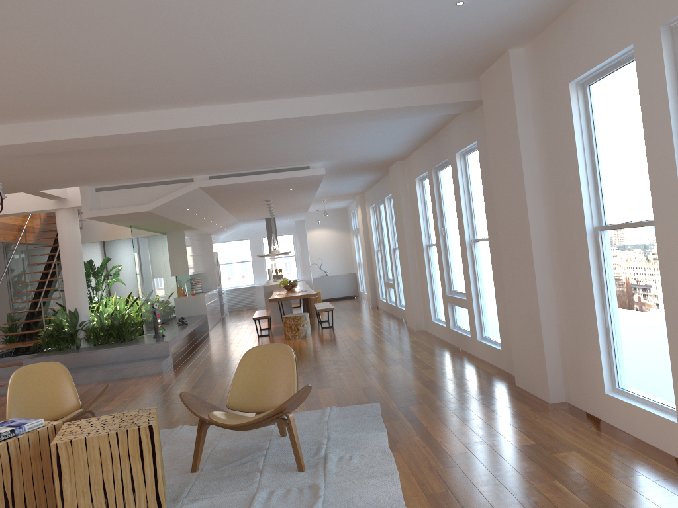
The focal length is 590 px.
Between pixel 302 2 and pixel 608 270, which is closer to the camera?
pixel 302 2

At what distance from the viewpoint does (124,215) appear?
848 cm

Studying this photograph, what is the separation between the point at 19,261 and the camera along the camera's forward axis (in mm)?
11109

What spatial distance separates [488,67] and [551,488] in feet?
11.3

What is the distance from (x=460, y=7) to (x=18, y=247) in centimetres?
1025

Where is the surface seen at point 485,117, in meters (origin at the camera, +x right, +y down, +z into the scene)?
(1.31, -1.22, 5.26)

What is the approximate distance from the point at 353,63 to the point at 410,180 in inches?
184

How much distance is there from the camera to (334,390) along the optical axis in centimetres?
590

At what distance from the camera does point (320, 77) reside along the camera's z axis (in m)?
4.74

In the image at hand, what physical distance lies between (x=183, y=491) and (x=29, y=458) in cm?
92

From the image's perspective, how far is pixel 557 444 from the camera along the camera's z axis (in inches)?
146

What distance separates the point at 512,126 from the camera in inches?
185

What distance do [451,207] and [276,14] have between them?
14.3ft

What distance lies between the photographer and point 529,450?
145 inches

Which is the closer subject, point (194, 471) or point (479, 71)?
point (194, 471)

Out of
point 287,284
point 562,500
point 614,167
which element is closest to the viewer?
point 562,500

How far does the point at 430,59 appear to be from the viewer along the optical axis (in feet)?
15.2

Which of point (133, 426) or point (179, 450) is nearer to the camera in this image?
point (133, 426)

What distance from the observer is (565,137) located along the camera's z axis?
413 centimetres

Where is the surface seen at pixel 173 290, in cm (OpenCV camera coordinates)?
(-368, 80, 1304)

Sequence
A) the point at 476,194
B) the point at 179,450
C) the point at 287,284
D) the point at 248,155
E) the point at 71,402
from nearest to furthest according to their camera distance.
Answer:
the point at 179,450 < the point at 71,402 < the point at 476,194 < the point at 248,155 < the point at 287,284

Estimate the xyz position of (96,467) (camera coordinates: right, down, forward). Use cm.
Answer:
(-134, 118, 324)

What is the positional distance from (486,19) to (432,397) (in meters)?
3.11
